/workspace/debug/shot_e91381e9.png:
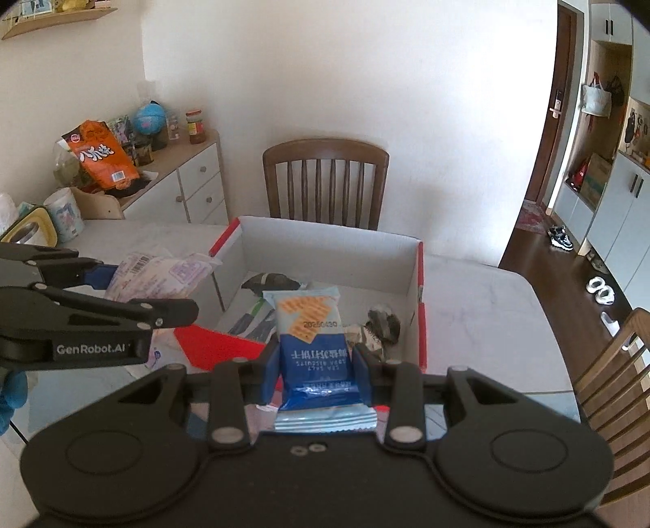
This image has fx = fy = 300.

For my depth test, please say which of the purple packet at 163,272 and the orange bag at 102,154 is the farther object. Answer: orange bag
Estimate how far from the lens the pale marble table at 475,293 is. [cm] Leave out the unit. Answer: 47.5
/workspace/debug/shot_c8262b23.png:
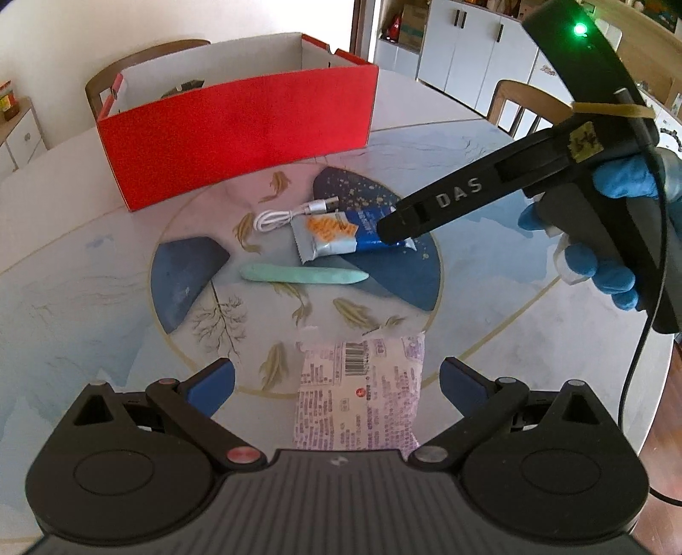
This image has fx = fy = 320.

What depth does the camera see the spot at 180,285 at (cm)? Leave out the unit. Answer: 22.7
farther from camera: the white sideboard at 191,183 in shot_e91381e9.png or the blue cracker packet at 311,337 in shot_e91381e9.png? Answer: white sideboard
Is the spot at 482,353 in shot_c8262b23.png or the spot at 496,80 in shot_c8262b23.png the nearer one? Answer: spot at 482,353 in shot_c8262b23.png
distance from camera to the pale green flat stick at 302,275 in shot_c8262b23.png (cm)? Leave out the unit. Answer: 23.6
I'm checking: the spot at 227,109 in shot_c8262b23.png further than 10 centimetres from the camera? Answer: yes
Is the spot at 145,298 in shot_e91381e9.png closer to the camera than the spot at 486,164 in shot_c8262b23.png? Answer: no
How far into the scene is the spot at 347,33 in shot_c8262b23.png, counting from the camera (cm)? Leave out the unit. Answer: 104.0
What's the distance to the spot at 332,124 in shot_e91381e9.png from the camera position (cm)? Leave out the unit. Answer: 100.8
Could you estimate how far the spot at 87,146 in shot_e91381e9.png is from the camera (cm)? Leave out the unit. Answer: 55.3
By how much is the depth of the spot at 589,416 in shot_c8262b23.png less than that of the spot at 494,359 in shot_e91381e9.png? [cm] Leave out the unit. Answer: 31.3
